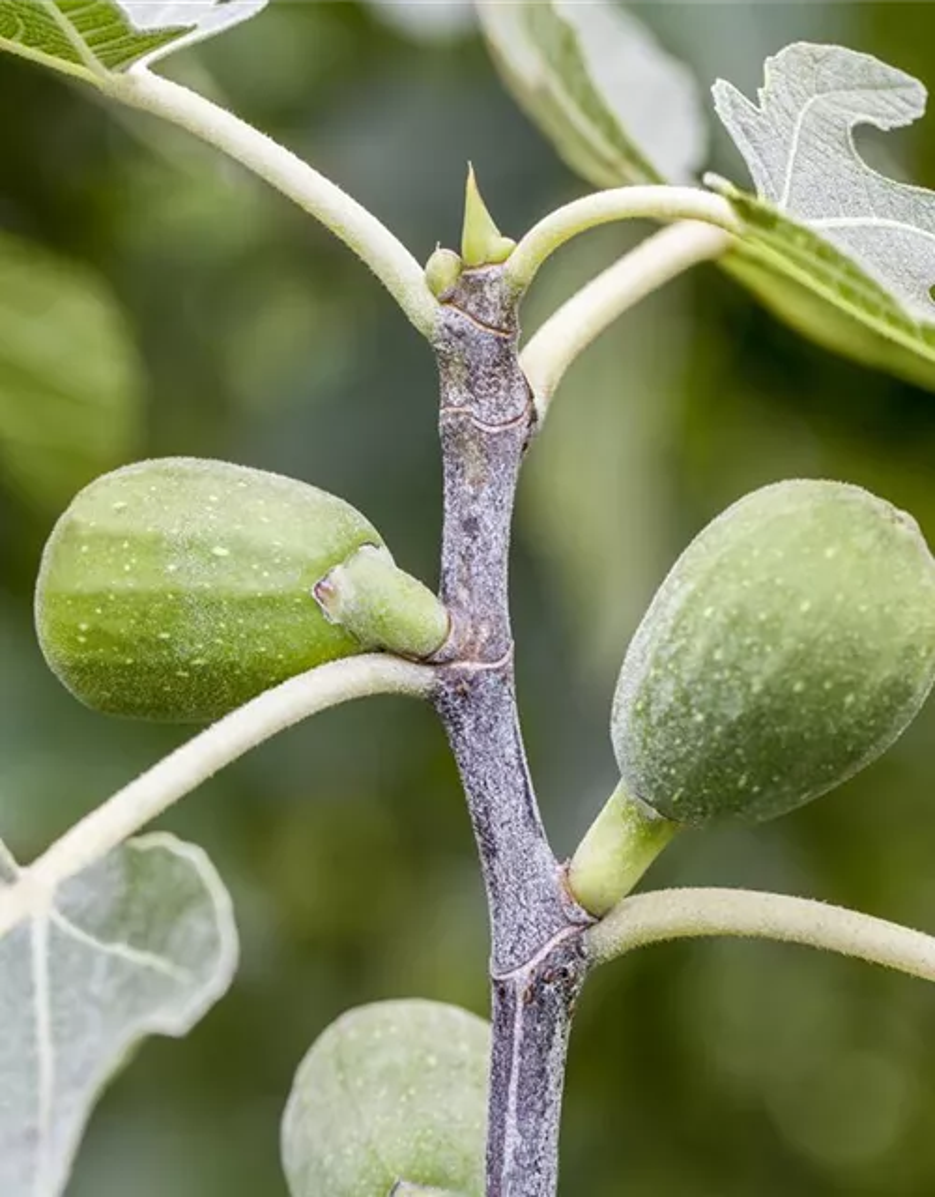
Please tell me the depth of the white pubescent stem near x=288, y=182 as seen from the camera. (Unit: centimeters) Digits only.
30.9

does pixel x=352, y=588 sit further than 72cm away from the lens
no

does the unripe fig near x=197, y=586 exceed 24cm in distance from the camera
yes

